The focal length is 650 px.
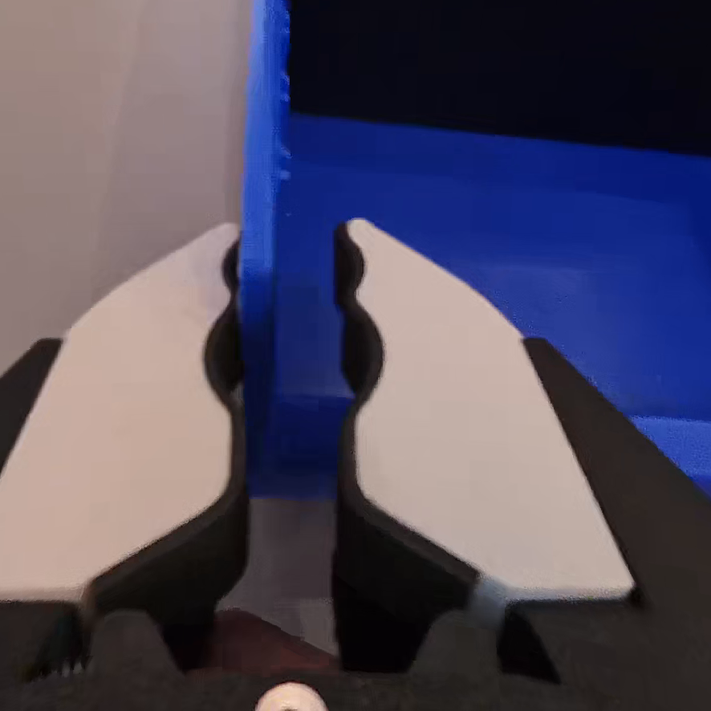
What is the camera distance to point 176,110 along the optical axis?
0.233 m

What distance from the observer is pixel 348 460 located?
0.076 m

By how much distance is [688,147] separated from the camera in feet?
0.873

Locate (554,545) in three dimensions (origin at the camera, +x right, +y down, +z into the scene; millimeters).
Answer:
(20, 19, 71)

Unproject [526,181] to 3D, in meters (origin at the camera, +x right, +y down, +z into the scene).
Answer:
(0.064, -0.068, 0.247)

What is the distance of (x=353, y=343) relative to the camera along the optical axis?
10.2cm

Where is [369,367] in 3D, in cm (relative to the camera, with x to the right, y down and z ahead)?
(0.2, 0.1, 9.6)

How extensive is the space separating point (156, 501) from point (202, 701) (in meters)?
0.023

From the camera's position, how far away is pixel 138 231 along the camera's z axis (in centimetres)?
20.7

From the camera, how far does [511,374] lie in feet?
0.299

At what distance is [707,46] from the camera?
0.712 ft

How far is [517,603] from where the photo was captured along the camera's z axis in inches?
2.62

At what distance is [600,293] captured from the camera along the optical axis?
232 millimetres
